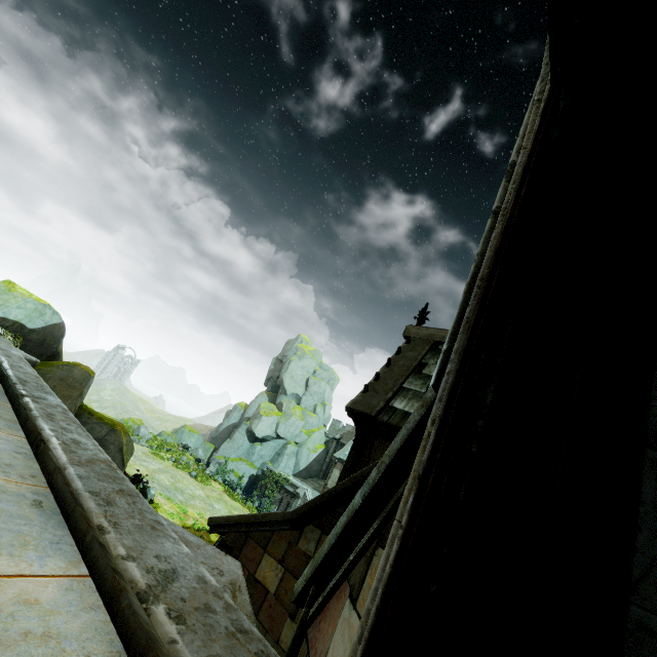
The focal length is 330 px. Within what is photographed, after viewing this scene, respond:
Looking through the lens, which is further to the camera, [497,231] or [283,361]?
[283,361]

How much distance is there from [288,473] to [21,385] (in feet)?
114

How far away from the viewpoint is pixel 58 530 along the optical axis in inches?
94.8

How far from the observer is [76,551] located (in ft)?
7.46

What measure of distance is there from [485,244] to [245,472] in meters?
37.9

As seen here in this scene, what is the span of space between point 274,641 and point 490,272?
7041 millimetres

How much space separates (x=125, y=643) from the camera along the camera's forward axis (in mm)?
1641

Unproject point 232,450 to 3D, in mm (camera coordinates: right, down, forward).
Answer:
(-10510, 13320, 35969)

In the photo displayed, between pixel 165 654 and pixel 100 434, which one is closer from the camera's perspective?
pixel 165 654

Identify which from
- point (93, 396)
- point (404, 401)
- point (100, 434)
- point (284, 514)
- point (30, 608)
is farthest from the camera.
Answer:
point (93, 396)

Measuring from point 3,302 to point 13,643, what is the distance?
16.0 meters

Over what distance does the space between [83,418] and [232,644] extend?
15.4m

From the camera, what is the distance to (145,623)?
1648mm

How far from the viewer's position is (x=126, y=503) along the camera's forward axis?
2.79 m

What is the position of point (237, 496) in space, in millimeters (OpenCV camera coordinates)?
(-7908, 14610, 28594)

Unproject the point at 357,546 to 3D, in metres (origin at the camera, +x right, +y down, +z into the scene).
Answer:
(0.17, 1.24, 1.87)

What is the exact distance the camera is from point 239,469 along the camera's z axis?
35188 millimetres

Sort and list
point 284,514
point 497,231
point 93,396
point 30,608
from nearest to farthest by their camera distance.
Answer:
point 497,231 → point 30,608 → point 284,514 → point 93,396

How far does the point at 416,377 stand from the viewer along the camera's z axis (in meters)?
7.91

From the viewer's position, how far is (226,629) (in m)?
1.84

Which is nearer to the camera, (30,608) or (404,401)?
(30,608)

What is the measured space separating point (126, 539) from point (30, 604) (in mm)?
574

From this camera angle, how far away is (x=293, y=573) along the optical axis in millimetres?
5773
